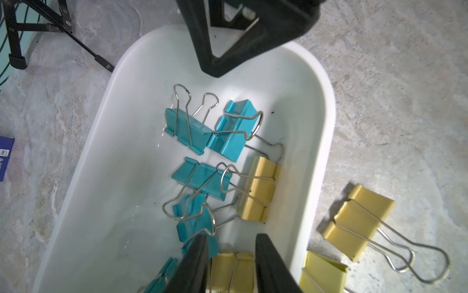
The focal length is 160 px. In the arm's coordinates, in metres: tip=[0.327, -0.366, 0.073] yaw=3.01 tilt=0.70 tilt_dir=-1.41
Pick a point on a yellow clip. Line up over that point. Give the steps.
Yellow clip: pixel (231, 269)
Spot straight below the gripper: (246, 220)
Offset right in the image ≈ -0.013 m
Offset up in the image ≈ -0.036 m
Image right, in the arm's axes = (cos(yaw), sin(yaw)) = (cos(3.01), sin(3.01)) = (-0.991, 0.131)
Image up, in the arm's axes = (-sin(yaw), cos(yaw)) = (-0.131, -0.991)
Move = offset right × image right + offset up × image up = -0.013 × (-0.991, 0.131) + (-0.036) × (-0.131, -0.991) = (0.018, 0.034) m
Goal = tip + move = (0.327, -0.366) + (0.018, 0.034) = (0.345, -0.332) m
Distance to move = √(0.018² + 0.034²) = 0.038 m
Lined up before moving (within 0.02 m)? 0.038 ≥ 0.02, so no
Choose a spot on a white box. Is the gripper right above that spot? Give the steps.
White box: pixel (141, 80)
Spot straight below the gripper: (246, 220)
Offset right in the image ≈ -0.084 m
Offset up in the image ≈ 0.117 m
Image right, in the arm's axes = (cos(yaw), sin(yaw)) = (cos(3.01), sin(3.01)) = (-0.991, 0.131)
Image up, in the arm's axes = (-sin(yaw), cos(yaw)) = (-0.131, -0.991)
Move = offset right × image right + offset up × image up = -0.084 × (-0.991, 0.131) + 0.117 × (-0.131, -0.991) = (0.068, -0.127) m
Goal = tip + move = (0.327, -0.366) + (0.068, -0.127) = (0.395, -0.493) m
Distance to move = √(0.068² + (-0.127)²) = 0.144 m
Lined up (within 0.02 m)? 0.144 ≥ 0.02, so no
